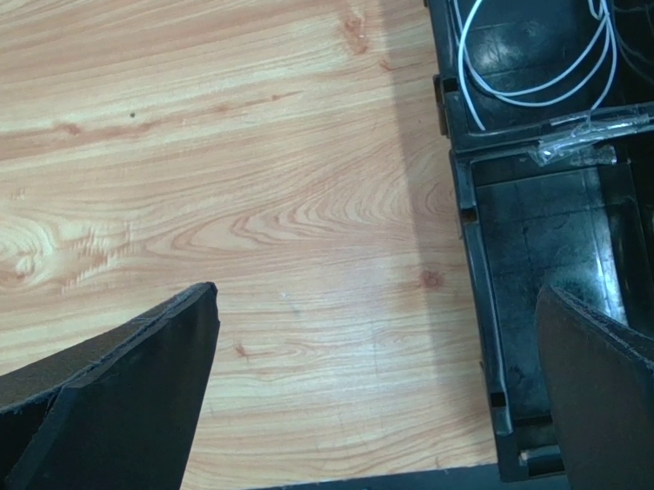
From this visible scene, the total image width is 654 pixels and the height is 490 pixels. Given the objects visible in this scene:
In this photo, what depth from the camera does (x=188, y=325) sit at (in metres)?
0.13

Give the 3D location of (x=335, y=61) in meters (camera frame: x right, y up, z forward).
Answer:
(0.006, 0.122, 0.372)

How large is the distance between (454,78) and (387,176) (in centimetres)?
10.0

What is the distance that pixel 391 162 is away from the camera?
0.36 m

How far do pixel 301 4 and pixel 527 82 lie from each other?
160 millimetres

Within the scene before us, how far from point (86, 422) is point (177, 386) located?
3.7cm

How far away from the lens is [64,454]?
0.264 feet

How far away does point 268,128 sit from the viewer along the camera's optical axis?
1.246 feet

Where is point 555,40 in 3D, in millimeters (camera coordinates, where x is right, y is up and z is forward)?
(143, 128, 336)

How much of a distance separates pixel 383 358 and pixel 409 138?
0.14m

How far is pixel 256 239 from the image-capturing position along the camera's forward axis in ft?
1.24

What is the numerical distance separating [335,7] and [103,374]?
0.34 metres

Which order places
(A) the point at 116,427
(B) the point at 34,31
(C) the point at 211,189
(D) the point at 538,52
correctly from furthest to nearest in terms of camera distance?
(B) the point at 34,31, (C) the point at 211,189, (D) the point at 538,52, (A) the point at 116,427

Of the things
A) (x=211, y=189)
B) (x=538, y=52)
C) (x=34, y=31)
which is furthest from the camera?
(x=34, y=31)

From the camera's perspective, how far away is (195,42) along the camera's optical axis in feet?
1.29

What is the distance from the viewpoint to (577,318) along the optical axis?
11.4 cm

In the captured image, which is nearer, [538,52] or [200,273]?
[538,52]

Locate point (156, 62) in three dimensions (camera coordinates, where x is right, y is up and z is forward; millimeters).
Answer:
(-117, 128, 401)

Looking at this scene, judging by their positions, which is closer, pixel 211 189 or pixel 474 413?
pixel 474 413

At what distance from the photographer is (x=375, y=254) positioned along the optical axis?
0.36 m

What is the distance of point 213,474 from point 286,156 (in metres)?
0.21

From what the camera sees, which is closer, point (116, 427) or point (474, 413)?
point (116, 427)

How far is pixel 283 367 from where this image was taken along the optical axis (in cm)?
36.9
